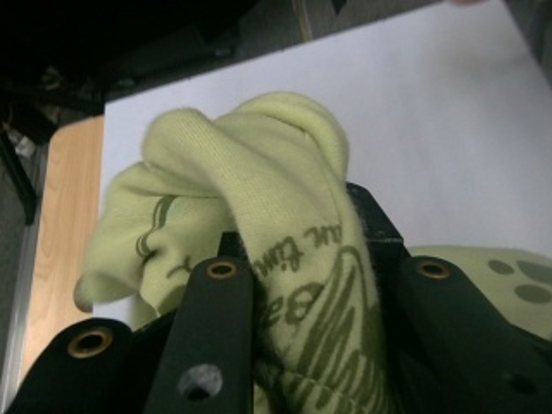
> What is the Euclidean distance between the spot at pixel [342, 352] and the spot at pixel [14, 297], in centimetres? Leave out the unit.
147.8
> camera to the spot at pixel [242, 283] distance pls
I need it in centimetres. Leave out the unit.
7.3
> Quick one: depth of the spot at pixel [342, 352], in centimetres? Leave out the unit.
6.9
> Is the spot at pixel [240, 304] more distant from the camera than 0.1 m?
no
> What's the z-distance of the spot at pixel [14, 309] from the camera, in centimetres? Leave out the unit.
120.3
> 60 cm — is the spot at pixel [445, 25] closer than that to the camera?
yes
